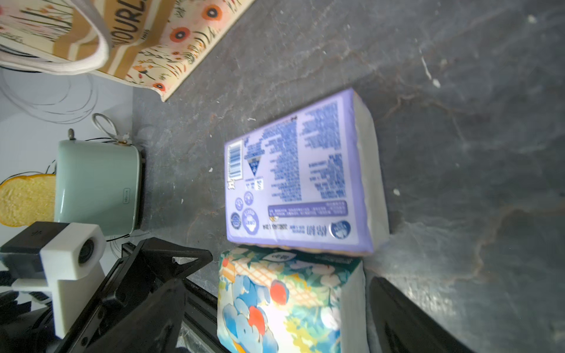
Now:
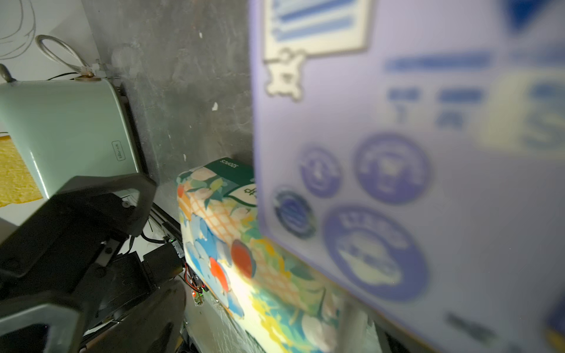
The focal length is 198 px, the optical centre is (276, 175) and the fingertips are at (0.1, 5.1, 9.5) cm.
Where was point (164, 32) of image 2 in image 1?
[190, 130]
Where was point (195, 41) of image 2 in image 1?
[207, 138]
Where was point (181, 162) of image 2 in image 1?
[178, 205]
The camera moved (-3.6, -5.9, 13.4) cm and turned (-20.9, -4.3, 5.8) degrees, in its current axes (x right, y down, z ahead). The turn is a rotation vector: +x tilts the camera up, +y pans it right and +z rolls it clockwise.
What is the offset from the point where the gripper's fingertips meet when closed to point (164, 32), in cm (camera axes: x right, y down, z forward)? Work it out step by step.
In image 1: (190, 130)
Lens distortion: small, but non-square pixels can throw off triangulation
Estimated depth ≈ 20.8 cm
Right of the camera ≈ -11.8 cm
Down from the camera ≈ -14.1 cm
From the fingertips = (right, down, depth) − fingertips = (-11.8, -14.1, 20.8) − (0.1, 5.1, 9.5) = (-11.9, -19.2, 11.3) cm
Between the fingers? no
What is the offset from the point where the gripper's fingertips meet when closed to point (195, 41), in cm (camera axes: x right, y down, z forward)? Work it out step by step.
In image 1: (207, 138)
Lens distortion: small, but non-square pixels can throw off triangulation
Estimated depth ≈ 17.4 cm
Right of the camera ≈ -7.1 cm
Down from the camera ≈ -11.0 cm
From the fingertips = (right, down, depth) − fingertips = (-7.1, -11.0, 17.4) − (0.1, 5.1, 9.5) = (-7.2, -16.1, 7.9) cm
Between the fingers? no
